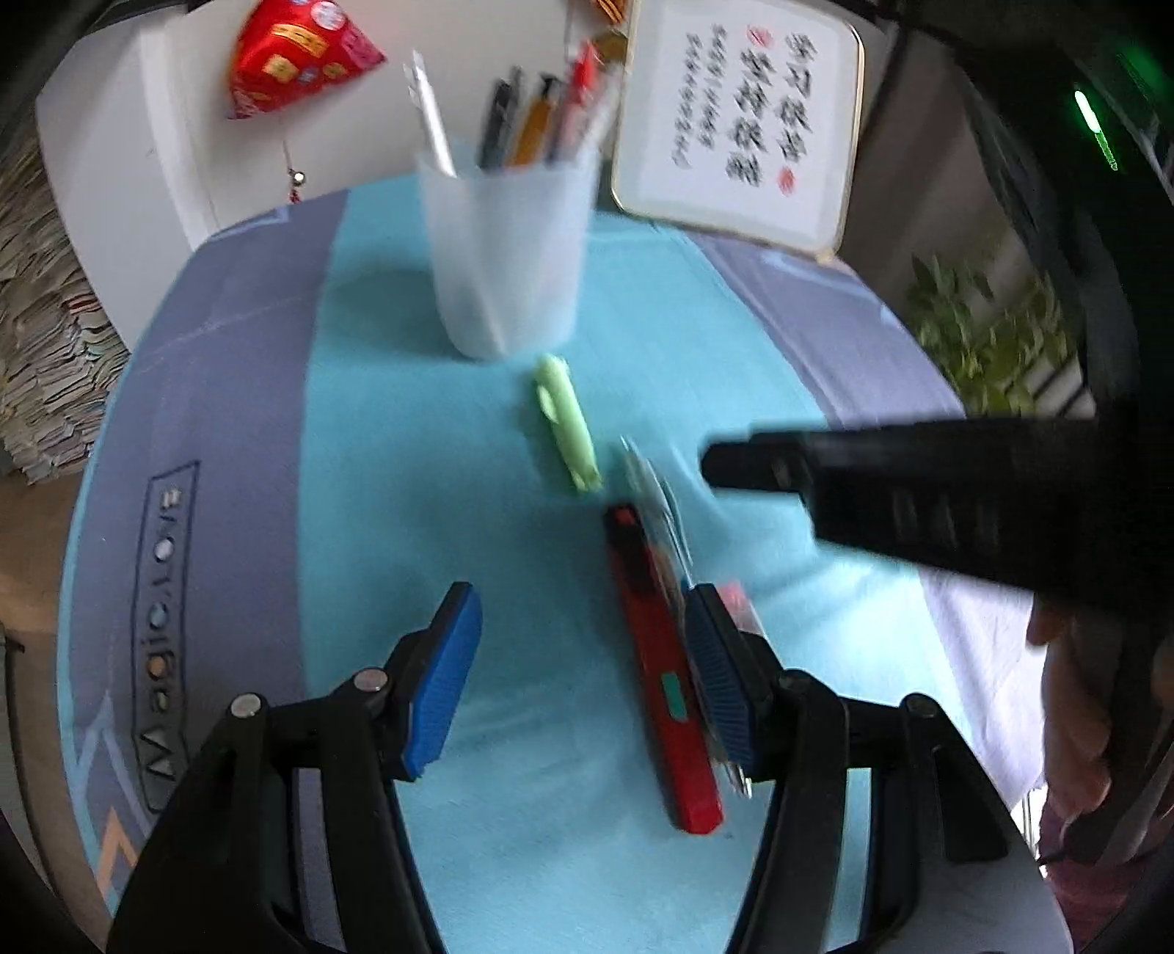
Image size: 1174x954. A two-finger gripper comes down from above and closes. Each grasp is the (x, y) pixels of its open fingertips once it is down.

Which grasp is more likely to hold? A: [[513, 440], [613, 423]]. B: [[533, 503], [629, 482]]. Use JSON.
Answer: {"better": "A", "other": "blocked"}

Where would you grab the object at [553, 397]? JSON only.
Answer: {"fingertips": [[517, 433], [606, 419]]}

